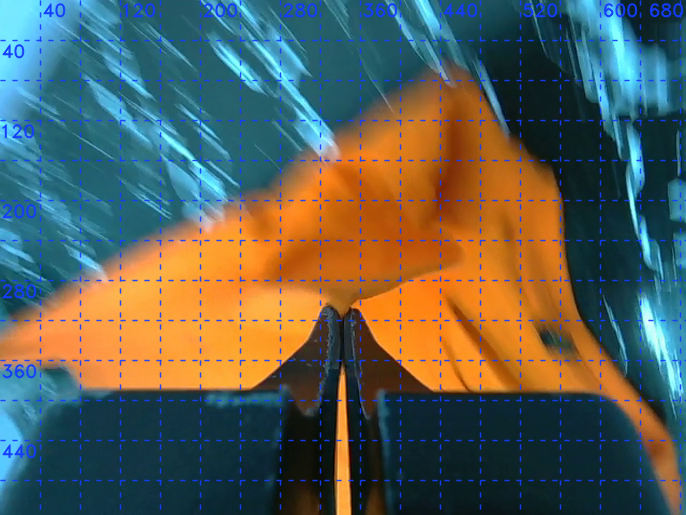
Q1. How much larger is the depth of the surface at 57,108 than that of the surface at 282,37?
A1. 14.1 centimetres

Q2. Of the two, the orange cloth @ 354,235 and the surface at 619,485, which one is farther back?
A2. the orange cloth @ 354,235

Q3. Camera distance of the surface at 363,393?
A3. 7.6 centimetres

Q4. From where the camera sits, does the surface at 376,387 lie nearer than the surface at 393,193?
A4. yes

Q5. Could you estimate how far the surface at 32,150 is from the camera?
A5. 44.4 centimetres

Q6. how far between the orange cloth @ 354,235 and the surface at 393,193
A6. 4.2 centimetres

